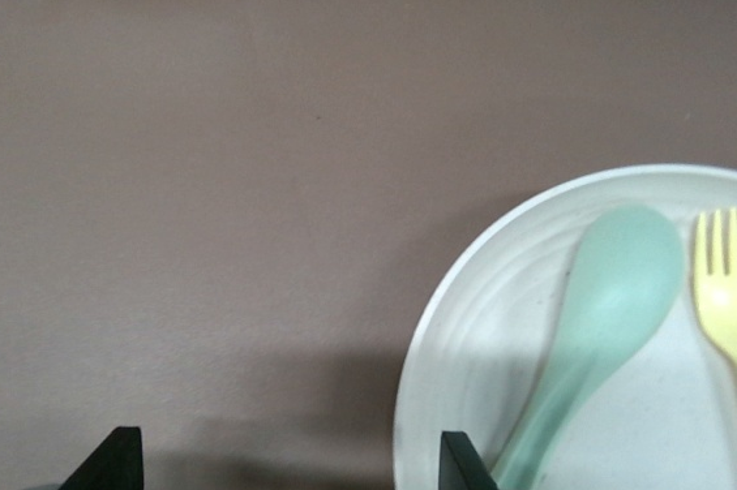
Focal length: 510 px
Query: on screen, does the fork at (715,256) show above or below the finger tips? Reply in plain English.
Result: In the image, the fork at (715,256) is above the finger tips.
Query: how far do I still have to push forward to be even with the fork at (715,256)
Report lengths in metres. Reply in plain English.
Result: The approach depth from the fingertips to the fork at (715,256) is about 0.034 metres.
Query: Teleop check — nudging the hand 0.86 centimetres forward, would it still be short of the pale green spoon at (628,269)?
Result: Yes.
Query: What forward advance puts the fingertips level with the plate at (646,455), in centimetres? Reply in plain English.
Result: In the gripper's forward direction, the gap from the tips to the plate at (646,455) measures 1.9 centimetres.
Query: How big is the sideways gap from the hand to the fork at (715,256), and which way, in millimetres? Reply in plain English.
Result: Seen from the wrist camera, the fork at (715,256) is offset from the fingertips by 160 millimetres to the right.
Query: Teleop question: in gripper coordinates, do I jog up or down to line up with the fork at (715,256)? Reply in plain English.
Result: In the tool frame, the vertical direction toward the fork at (715,256) is up.
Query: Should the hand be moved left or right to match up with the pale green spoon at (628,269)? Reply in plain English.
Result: For alignment with the pale green spoon at (628,269), the direction of travel is right.
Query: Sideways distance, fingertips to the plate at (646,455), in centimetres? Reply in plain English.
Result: The left/right displacement of the plate at (646,455) relative to the tool tip is 12.8 centimetres to the right.
